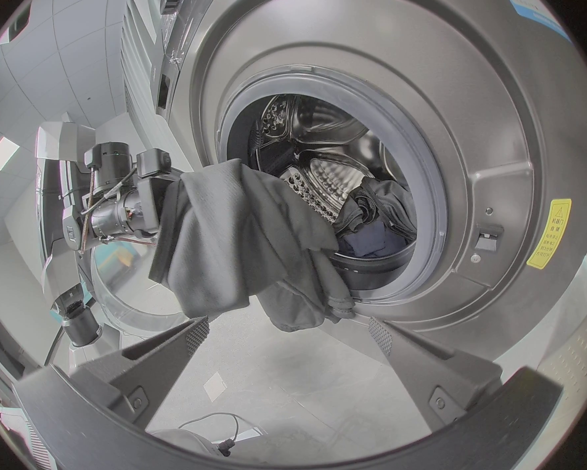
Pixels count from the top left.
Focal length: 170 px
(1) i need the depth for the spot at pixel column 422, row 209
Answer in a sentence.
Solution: The distance from the camera to the spot at pixel column 422, row 209 comes out to 10.1 centimetres.
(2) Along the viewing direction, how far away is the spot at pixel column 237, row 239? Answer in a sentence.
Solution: The range from the camera to the spot at pixel column 237, row 239 is 11.7 centimetres.
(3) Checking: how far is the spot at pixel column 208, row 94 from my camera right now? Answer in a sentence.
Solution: The spot at pixel column 208, row 94 has a depth from the camera of 16.2 centimetres.
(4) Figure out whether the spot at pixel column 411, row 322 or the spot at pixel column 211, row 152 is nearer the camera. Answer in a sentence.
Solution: Between the spot at pixel column 211, row 152 and the spot at pixel column 411, row 322, the one closer to the camera is the spot at pixel column 411, row 322.
